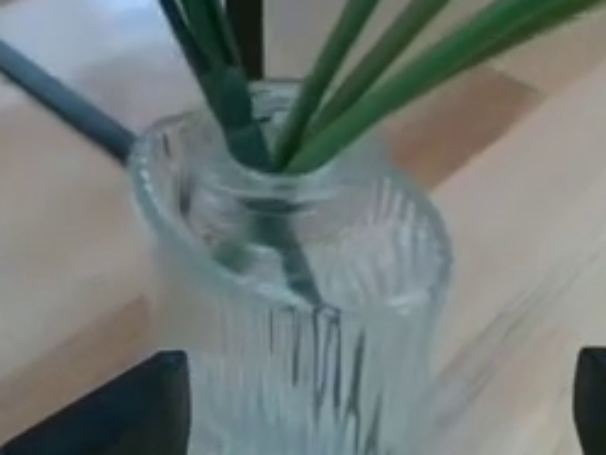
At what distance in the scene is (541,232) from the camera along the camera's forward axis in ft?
0.80

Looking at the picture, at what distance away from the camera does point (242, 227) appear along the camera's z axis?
12.5 centimetres

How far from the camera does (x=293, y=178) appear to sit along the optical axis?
125mm

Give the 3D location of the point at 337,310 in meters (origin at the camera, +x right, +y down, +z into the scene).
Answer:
(0.006, 0.014, 0.128)

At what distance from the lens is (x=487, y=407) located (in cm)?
19.6

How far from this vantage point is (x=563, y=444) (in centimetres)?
18.9

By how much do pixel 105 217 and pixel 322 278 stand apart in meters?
0.13

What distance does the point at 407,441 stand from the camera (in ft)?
0.61

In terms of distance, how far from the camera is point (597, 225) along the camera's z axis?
0.811ft

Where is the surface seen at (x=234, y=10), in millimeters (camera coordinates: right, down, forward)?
(-15, -48, 176)

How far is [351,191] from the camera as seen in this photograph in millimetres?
127

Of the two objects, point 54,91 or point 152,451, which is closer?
point 152,451

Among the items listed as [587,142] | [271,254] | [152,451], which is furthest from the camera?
[587,142]

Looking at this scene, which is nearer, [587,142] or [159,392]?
[159,392]

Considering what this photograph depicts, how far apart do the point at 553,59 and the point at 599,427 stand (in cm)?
24.7

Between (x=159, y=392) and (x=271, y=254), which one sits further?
(x=271, y=254)

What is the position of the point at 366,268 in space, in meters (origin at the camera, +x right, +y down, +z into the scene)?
(0.010, 0.007, 0.130)

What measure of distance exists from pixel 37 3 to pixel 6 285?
160mm

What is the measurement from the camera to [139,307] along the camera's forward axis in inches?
8.49

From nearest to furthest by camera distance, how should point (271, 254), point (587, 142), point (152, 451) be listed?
point (152, 451)
point (271, 254)
point (587, 142)

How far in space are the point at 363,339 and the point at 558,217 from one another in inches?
5.43

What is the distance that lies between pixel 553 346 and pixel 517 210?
5.5cm
